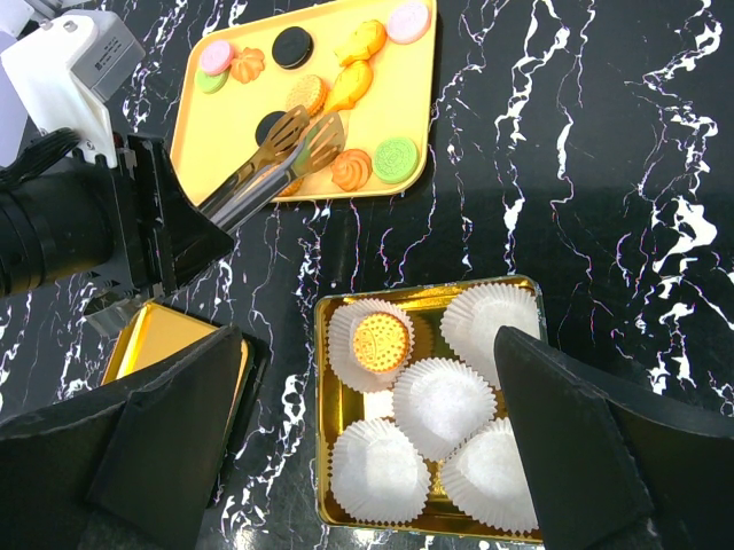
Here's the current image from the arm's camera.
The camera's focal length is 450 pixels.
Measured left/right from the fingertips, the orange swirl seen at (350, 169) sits 1.7 cm left.
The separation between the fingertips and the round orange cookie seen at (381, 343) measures 22.2 cm.
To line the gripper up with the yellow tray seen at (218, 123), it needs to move 17.2 cm left.
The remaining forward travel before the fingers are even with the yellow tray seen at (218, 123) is 38.7 cm.
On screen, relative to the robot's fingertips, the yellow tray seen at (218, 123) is higher.
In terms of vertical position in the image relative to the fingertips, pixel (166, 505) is further down.
